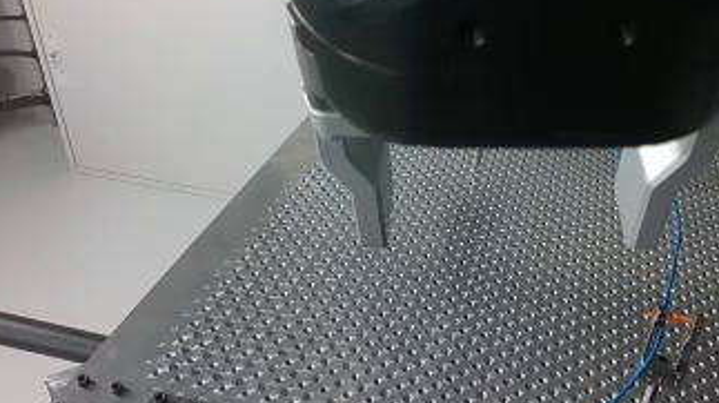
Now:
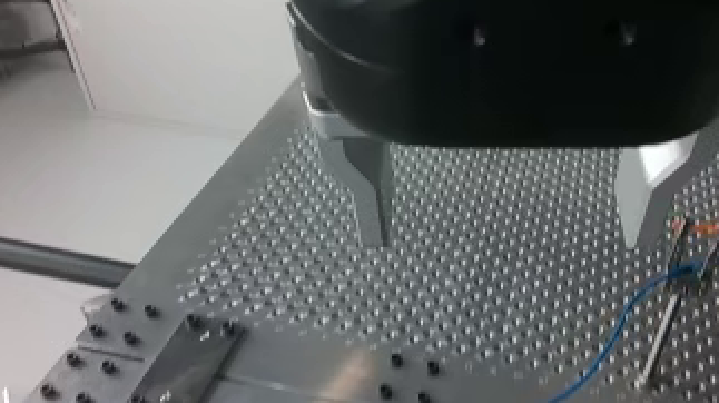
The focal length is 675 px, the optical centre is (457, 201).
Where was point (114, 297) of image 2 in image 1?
[81, 372]
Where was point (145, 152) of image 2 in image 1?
[125, 209]
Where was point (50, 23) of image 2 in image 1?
[36, 78]
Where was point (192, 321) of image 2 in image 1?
[160, 400]
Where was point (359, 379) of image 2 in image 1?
out of view
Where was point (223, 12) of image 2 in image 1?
[211, 73]
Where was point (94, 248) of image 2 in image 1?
[66, 307]
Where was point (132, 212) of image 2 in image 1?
[107, 270]
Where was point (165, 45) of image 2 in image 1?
[151, 104]
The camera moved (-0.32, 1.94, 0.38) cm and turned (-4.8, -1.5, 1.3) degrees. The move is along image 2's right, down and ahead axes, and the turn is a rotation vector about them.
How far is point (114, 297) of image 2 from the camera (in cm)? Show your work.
In image 1: (81, 372)
Lens distortion: small
With the camera's turn undone = (81, 372) rotated by (4.8, 1.5, -1.3) degrees = (113, 319)
Shift in y = 319 − 297 = 22 px
Pixels from centre = 319 − 201 = 118 px
Depth = (focal length × move down − pixels from centre × move ahead) ÷ shift = (675 × 1.94 − 118 × 0.38) ÷ 22 = (1309.5 − 44.84) ÷ 22 = 1264.66 ÷ 22 = 57.5 cm
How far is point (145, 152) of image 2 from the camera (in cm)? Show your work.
In image 1: (125, 209)
Lens distortion: small
With the camera's turn undone = (125, 209) rotated by (4.8, 1.5, -1.3) degrees = (146, 160)
Shift in y = 160 − 152 = 8 px, too small to triangulate
Depth ≈ 188.8 cm
